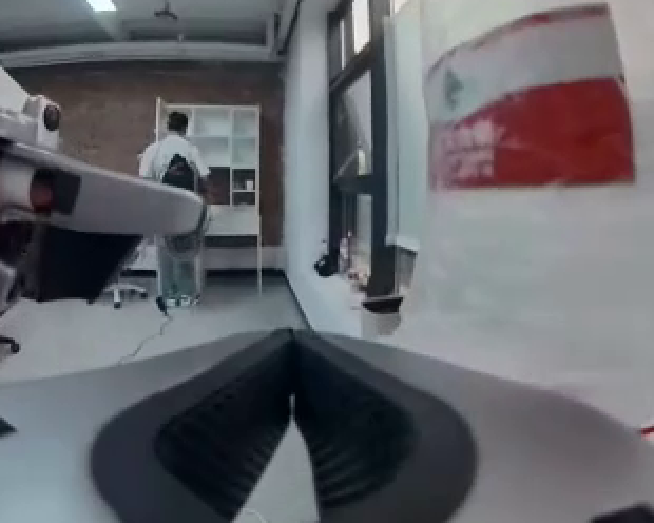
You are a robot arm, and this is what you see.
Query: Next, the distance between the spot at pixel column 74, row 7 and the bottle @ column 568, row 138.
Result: About 13.3 feet.
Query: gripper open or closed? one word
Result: Closed
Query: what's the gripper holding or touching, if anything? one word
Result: Nothing
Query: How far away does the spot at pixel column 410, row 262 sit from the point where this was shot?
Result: Its depth is about 5.7 feet.
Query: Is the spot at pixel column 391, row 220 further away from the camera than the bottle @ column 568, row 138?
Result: yes
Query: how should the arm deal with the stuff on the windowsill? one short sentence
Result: Approach slowly and pick one item at a time so nothing gets knocked off the sill.
